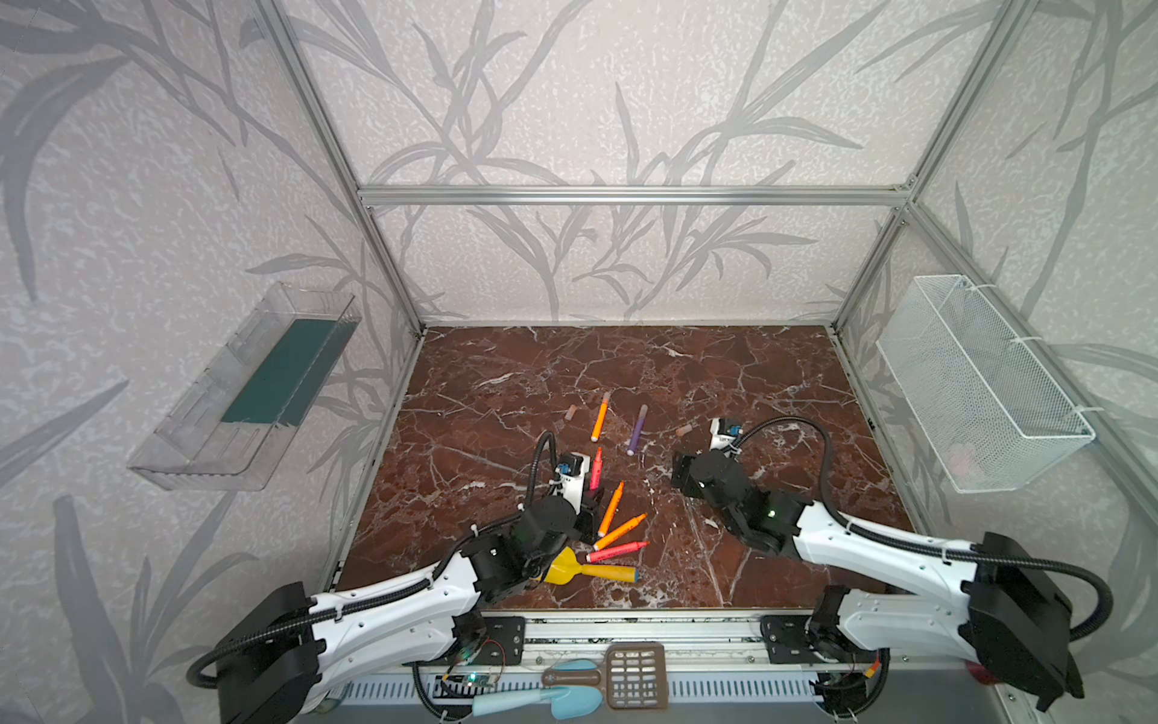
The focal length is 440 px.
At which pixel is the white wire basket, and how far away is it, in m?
(980, 429), 0.785 m
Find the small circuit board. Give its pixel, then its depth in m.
(476, 678), 0.718 m
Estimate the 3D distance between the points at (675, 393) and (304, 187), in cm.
87.6
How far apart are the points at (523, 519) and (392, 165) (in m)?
0.783
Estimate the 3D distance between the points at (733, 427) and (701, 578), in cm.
30.9
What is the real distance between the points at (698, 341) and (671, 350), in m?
0.084
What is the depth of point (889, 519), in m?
0.896
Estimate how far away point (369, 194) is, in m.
0.956
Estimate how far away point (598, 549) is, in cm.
84.5
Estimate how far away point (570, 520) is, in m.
0.606
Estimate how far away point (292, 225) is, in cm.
80.4
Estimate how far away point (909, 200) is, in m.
0.962
